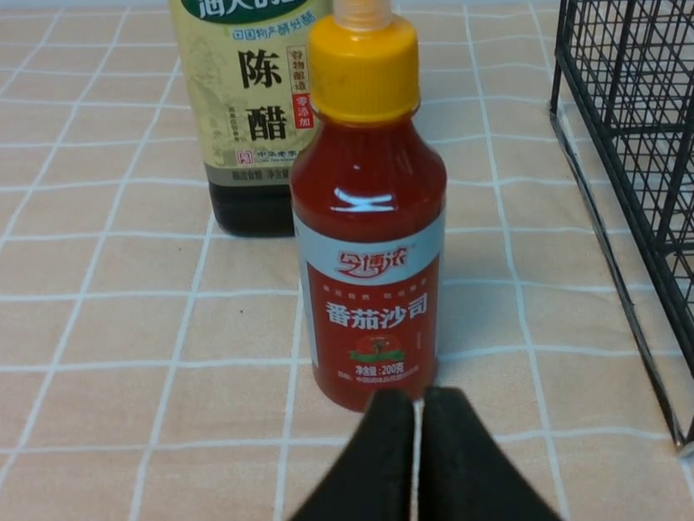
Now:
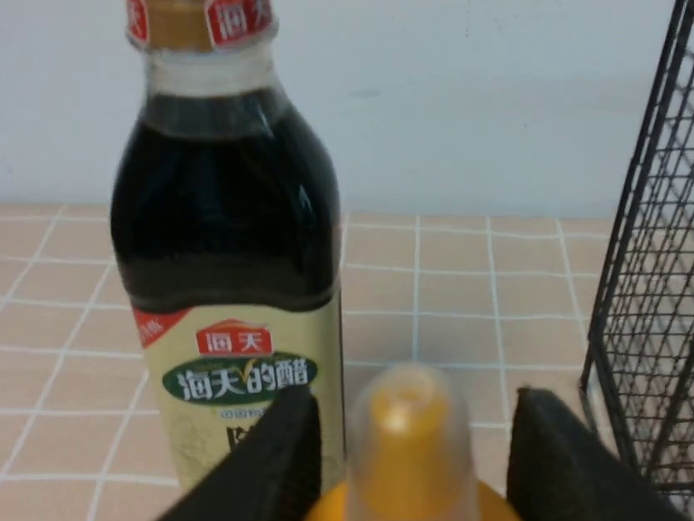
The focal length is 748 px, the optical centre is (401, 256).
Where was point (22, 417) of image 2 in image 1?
[47, 148]
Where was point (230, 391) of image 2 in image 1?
[240, 6]
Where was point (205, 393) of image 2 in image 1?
[218, 8]
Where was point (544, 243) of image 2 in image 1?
[517, 21]
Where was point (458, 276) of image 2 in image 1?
[438, 45]
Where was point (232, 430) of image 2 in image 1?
[243, 54]
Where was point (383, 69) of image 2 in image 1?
out of view
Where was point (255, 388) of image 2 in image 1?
[261, 2]
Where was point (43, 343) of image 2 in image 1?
[58, 99]
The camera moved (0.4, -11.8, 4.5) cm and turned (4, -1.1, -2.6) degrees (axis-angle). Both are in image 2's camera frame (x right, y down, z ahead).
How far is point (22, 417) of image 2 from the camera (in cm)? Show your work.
In image 1: (47, 148)
Lens distortion: small
With the camera's turn undone = (47, 148) rotated by (-4, 1.1, 2.6) degrees = (71, 186)
Shift in y = 186 − 417 = -231 px
Pixels from centre = 186 − 256 = -70 px
Depth = (focal length × move down − pixels from centre × move ahead) / shift = (748 × (-11.8) − (-70) × 4.5) / (-231) = (-8826.4 − (-315)) / (-231) = -8511.4 / (-231) = 36.8 cm
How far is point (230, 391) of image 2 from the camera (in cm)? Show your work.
In image 1: (240, 6)
Lens distortion: small
With the camera's turn undone = (240, 6) rotated by (-4, 1.1, 2.6) degrees = (268, 57)
Shift in y = 57 − 391 = -334 px
Pixels from centre = 57 − 256 = -199 px
Depth = (focal length × move down − pixels from centre × move ahead) / shift = (748 × (-11.8) − (-199) × 4.5) / (-334) = (-8826.4 − (-895.5)) / (-334) = -7930.9 / (-334) = 23.7 cm
